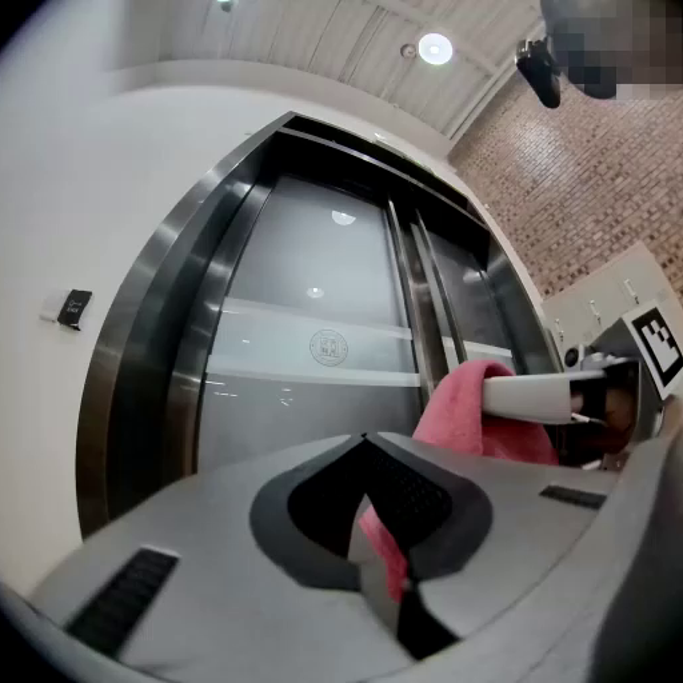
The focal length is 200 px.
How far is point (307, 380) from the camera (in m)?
0.590
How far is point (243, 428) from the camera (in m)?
0.469
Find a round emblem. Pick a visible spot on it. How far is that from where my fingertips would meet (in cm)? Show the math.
Where the fingertips would meet: at (367, 430), depth ≈ 11.0 cm
Round emblem: at (328, 347), depth ≈ 66.1 cm
Forward = object depth - fingertip depth = 66.1 - 11.0 = 55.1 cm
Right of the fingertips ≈ -9.0 cm
Down from the fingertips ≈ -2.0 cm
Straight-line distance = √(forward² + right² + down²) = √(55.1² + (-9.0)² + (-2.0)²) = 55.9 cm
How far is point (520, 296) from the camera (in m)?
1.223
